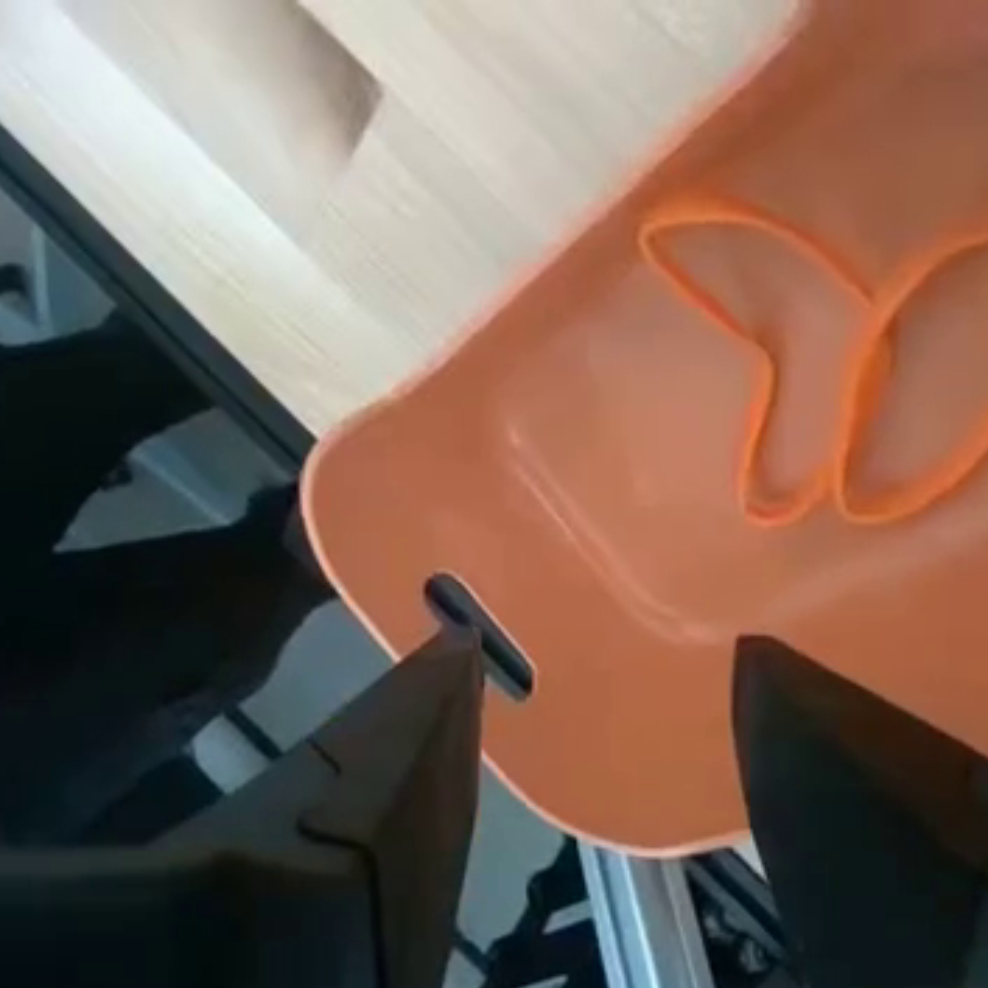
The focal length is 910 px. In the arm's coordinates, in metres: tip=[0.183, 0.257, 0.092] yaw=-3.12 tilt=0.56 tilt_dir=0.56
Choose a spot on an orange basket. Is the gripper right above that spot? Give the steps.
Orange basket: at (939, 404)
Where the gripper would land: (808, 360)
Offset right in the picture ≈ 0.025 m
Offset up in the picture ≈ -0.003 m
Picture right, in the arm's axes = (cos(yaw), sin(yaw)) = (cos(-3.12), sin(-3.12)) = (-1.000, -0.022)
Picture up, in the arm's axes = (-sin(yaw), cos(yaw)) = (0.022, -1.000)
Move = offset right × picture right + offset up × picture up = 0.025 × (-1.000, -0.022) + (-0.003) × (0.022, -1.000) = (-0.025, 0.002) m
Goal = tip + move = (0.183, 0.257) + (-0.025, 0.002) = (0.158, 0.259) m
Distance to move = √((-0.025)² + 0.002²) = 0.025 m
Lined up (within 0.02 m)? 0.025 ≥ 0.02, so no
